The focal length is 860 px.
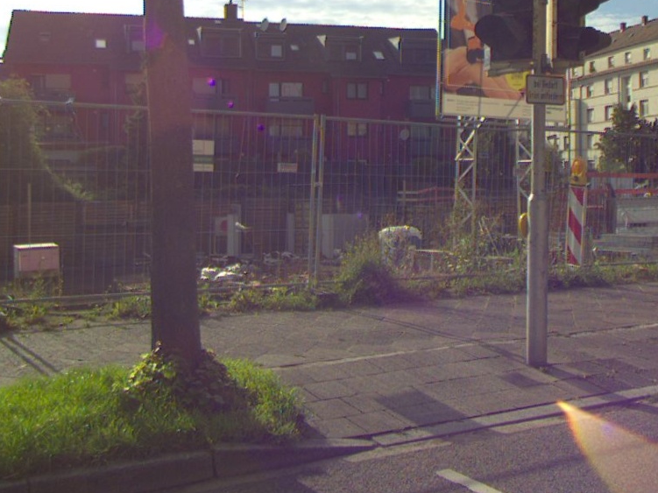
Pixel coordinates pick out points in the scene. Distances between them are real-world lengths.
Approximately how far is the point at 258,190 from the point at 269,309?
132 ft

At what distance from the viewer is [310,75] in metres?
64.4

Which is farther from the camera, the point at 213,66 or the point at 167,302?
the point at 213,66

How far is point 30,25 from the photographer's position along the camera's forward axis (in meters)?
60.4

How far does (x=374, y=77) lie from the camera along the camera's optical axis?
6471 centimetres

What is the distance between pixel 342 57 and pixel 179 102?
61.1 metres

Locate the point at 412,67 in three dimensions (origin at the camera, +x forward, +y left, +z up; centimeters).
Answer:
(6549, -636, 1323)

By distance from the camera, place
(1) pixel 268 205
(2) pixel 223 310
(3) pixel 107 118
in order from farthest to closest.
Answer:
(3) pixel 107 118
(1) pixel 268 205
(2) pixel 223 310

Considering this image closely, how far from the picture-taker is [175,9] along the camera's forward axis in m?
5.20

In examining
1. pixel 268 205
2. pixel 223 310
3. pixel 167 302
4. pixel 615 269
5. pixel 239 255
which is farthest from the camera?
pixel 268 205

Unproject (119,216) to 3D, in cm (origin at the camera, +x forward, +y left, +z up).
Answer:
(4333, 1055, 145)

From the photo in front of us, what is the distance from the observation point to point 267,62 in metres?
62.6

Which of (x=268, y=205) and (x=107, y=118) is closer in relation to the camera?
(x=268, y=205)

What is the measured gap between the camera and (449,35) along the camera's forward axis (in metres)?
13.6

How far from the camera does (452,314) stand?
859 cm

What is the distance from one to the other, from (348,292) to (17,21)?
57.9 metres

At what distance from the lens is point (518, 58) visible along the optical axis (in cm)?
671

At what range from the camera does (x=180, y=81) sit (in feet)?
17.3

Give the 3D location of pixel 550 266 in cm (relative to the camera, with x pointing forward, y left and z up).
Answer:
(1140, -289, -23)

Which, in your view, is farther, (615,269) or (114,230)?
(114,230)

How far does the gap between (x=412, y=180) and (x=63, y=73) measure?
25289 millimetres

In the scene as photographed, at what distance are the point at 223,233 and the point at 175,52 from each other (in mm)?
36485

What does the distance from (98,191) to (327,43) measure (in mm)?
26650
